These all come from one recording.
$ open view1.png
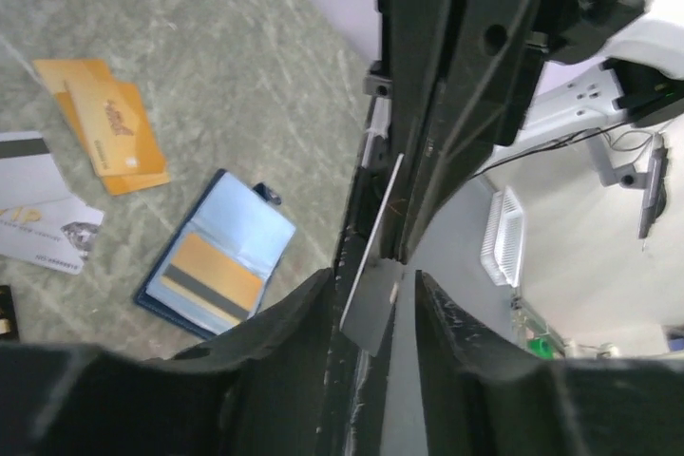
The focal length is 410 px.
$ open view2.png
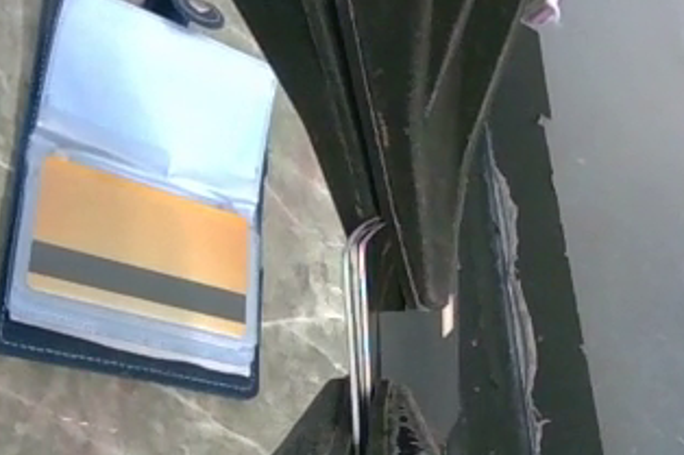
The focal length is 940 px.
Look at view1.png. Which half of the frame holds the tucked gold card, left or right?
Left
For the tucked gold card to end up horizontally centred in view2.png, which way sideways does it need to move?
Right
